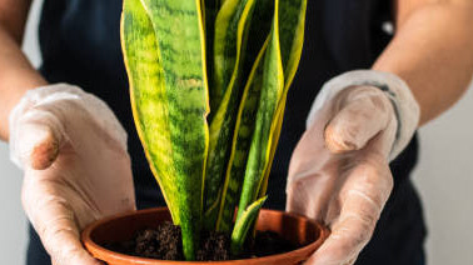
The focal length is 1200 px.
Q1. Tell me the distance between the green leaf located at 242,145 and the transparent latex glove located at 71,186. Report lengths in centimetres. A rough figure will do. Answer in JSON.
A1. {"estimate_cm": 14}

